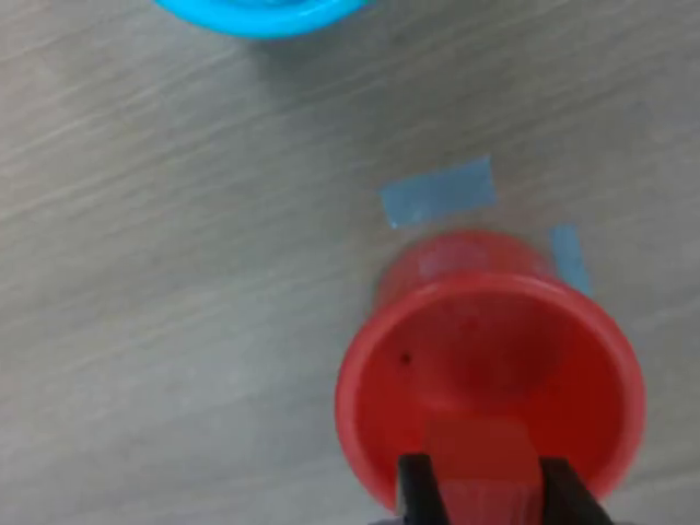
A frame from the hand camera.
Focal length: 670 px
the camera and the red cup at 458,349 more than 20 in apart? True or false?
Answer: False
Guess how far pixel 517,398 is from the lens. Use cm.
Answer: ~27.6 cm
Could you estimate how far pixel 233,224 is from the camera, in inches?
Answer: ~10.8 in
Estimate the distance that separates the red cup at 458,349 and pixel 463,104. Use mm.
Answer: ~99 mm
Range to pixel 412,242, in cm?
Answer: ~27.0 cm
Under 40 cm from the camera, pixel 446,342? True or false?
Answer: True
